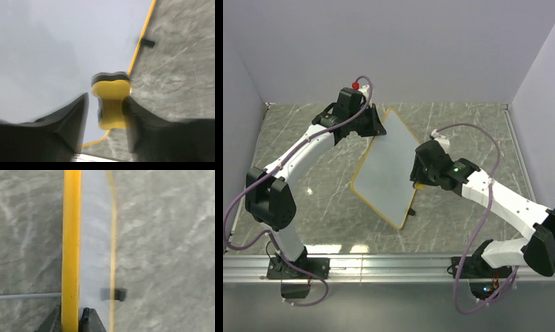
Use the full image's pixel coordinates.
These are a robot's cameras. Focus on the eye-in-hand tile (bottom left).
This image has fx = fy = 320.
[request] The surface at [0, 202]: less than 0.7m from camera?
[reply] Yes
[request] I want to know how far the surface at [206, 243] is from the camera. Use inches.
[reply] 20.4in
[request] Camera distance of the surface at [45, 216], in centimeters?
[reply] 36.5cm
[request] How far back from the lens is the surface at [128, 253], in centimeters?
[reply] 43.1cm
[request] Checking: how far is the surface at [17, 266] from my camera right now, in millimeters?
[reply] 345mm
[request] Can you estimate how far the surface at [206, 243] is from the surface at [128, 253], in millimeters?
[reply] 156mm
